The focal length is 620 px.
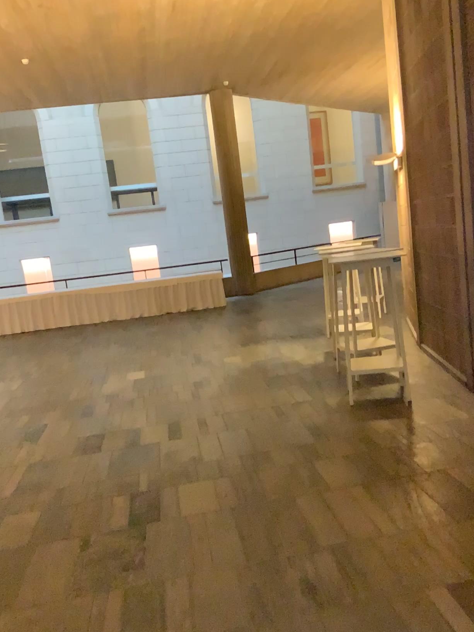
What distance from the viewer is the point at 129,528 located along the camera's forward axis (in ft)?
10.7

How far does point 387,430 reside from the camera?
427 cm

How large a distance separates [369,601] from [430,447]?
167cm

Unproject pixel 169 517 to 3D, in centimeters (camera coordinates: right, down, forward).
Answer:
(-37, 110, 335)

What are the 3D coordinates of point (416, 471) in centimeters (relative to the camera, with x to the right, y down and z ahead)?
(104, 90, 355)

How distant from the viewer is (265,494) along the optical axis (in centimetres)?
350

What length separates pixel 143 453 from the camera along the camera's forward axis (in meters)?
4.44

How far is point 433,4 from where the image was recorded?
15.4 feet

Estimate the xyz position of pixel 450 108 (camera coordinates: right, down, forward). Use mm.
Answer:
(1638, -1585, 4716)

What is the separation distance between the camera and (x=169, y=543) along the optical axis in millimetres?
3049

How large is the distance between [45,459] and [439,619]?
10.5ft

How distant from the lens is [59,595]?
2.71 meters

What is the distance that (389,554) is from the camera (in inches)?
106

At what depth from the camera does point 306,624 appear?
2.28 metres

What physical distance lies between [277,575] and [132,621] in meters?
0.63
